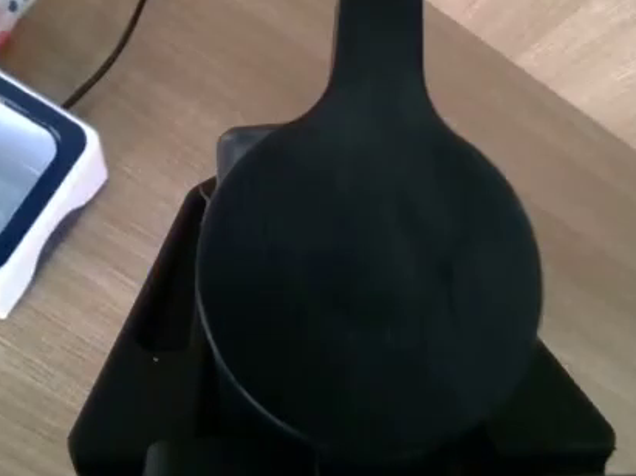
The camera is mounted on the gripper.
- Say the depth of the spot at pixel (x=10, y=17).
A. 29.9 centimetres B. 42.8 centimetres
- A. 29.9 centimetres
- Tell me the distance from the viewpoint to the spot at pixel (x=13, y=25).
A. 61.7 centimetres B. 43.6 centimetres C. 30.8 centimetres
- C. 30.8 centimetres
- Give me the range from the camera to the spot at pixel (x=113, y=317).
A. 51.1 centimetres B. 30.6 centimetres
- B. 30.6 centimetres
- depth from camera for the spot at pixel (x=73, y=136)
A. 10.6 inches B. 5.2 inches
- A. 10.6 inches
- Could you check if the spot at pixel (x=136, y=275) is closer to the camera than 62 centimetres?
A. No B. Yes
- B. Yes
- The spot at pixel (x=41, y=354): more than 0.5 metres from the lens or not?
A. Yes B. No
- B. No
